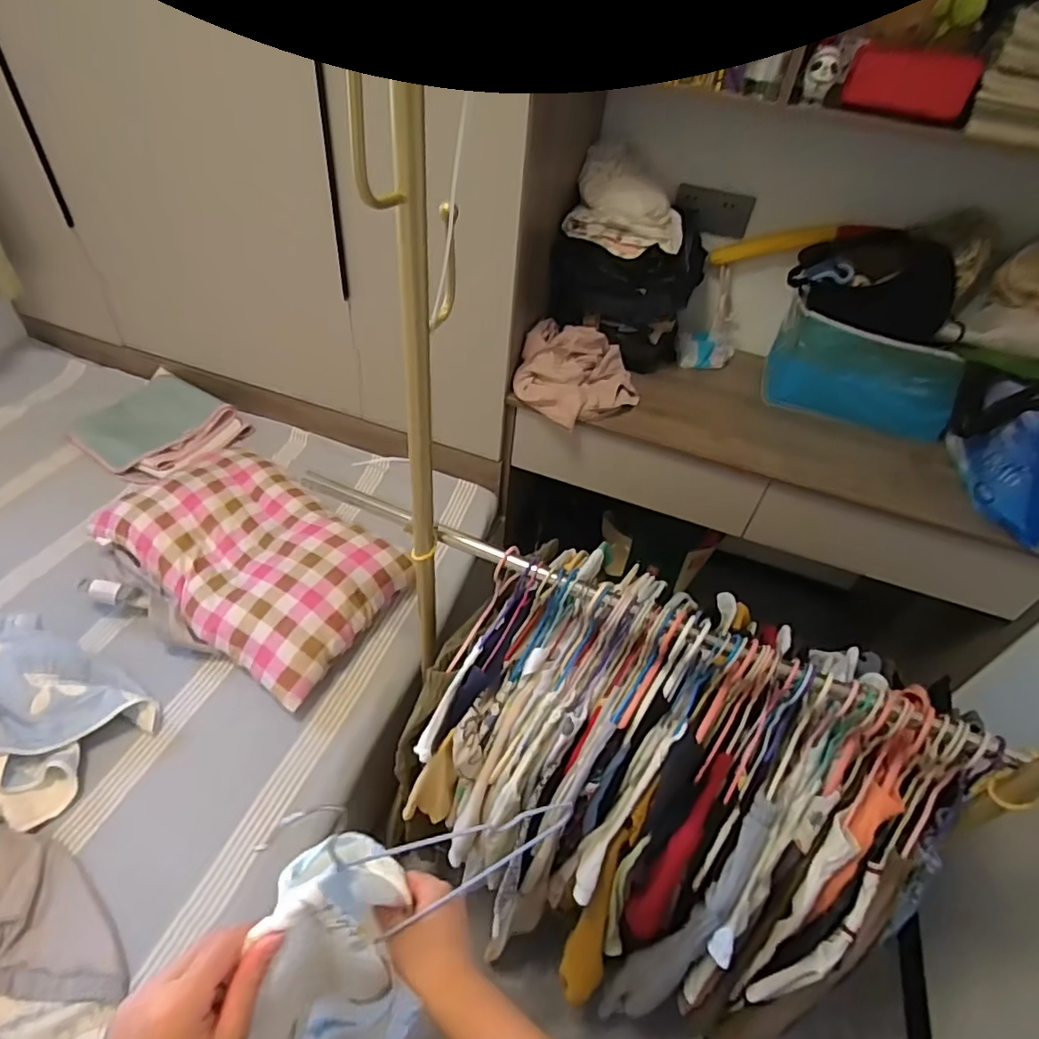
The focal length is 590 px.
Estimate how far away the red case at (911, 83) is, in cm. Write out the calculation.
Edge pixels: (848, 71), (974, 93)
Physical size: about 20.8 cm
Apparent size = sqrt((974 - 848)^2 + (93 - 71)^2) = 128 px
Depth = focal length * physical size / apparent size = 590 * 20.8 / 128 = 95.9 cm
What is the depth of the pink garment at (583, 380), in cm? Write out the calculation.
Edge pixels: (512, 388), (636, 388)
Physical size: about 27.3 cm
Apparent size = 636 - 512 = 124 px
Depth = focal length * physical size / apparent size = 590 * 27.3 / 124 = 129.9 cm
